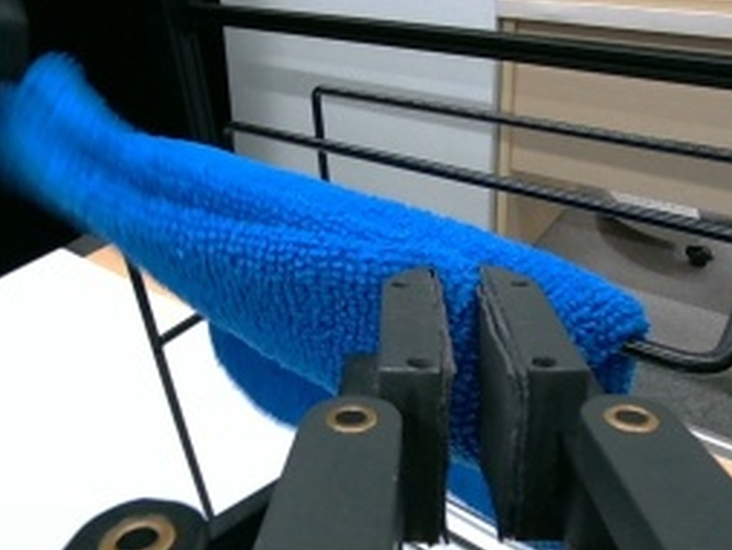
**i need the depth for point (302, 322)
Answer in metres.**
0.13 m

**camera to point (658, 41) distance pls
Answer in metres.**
1.15 m

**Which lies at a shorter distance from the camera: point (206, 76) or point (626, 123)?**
Point (626, 123)

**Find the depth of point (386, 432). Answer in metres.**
0.06 m

